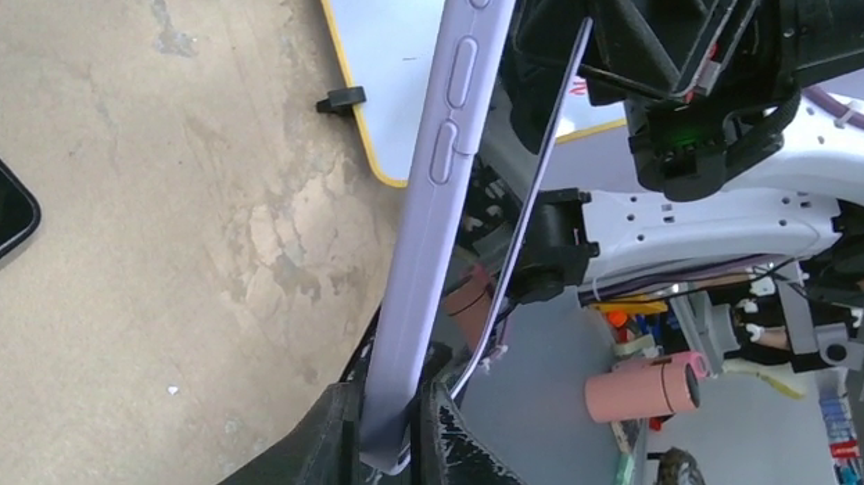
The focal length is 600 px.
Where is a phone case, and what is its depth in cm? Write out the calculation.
Pixel: (450, 164)
Edge pixels: (405, 202), (460, 215)
Size in pixels = √((460 - 405)² + (215 - 202)²) = 57 px
Real size ≈ 1.2 cm
Depth = focal length · real size / size in pixels = 600 · 1.2 / 57 = 12.6 cm
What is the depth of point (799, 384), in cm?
255.2
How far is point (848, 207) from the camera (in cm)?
44.9
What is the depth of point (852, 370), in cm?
80.0
